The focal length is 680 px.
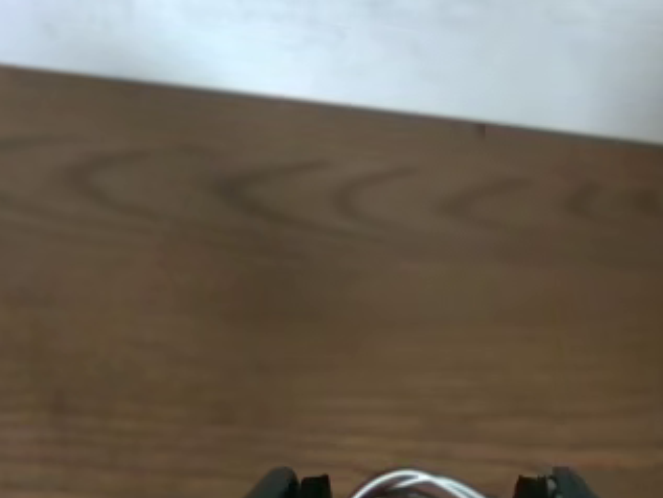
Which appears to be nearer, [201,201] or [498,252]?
[201,201]

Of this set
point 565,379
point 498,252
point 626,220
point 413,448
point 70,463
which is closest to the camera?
point 70,463

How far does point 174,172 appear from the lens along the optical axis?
0.567m

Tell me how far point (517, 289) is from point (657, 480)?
0.642 feet

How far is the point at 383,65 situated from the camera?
0.606 meters

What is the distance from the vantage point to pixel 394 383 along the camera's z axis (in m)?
0.516

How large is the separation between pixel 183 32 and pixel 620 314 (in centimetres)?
44.8

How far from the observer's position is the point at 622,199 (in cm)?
67.1

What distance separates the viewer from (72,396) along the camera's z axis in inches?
18.29

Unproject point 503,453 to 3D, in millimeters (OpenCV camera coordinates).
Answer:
(132, 157, 507)

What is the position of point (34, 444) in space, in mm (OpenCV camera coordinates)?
(-182, 122, 446)

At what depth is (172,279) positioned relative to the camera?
52.0 cm

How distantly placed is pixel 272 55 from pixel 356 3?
8.7 centimetres

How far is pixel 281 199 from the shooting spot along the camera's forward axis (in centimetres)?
57.7

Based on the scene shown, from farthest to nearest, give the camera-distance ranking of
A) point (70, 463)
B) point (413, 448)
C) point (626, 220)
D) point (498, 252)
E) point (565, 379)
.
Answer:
point (626, 220)
point (498, 252)
point (565, 379)
point (413, 448)
point (70, 463)

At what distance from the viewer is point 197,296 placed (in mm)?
518

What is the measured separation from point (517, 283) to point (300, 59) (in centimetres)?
27.1

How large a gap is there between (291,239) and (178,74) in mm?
176

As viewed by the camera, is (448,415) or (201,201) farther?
(201,201)

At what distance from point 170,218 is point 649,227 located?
1.519ft

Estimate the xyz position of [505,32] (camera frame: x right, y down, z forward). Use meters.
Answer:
(0.151, -0.187, 0.578)

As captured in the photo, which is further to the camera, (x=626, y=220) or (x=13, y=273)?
(x=626, y=220)

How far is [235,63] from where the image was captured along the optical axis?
596 mm
